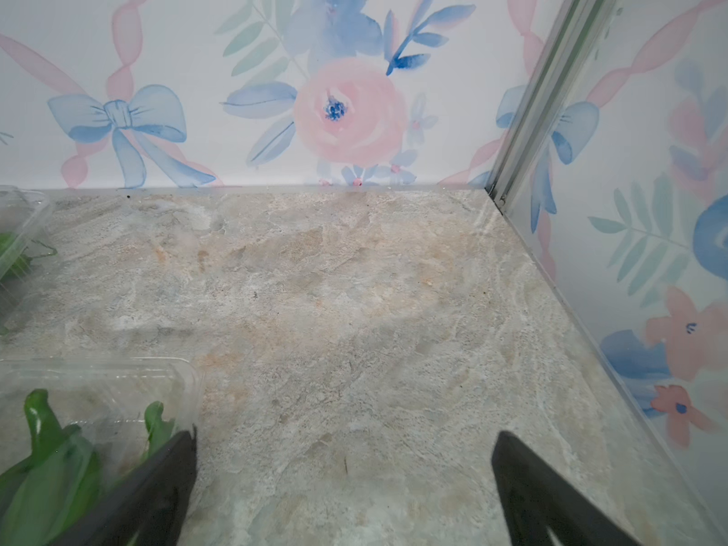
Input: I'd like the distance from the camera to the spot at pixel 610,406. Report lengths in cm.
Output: 25.7 cm
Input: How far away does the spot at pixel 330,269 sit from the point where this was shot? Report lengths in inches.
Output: 13.0 in
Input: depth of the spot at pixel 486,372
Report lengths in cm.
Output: 26.9 cm
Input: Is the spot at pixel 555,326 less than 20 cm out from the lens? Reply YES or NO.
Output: NO
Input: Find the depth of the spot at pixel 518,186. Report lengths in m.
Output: 0.455 m
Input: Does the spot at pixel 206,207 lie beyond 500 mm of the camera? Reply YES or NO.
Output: NO
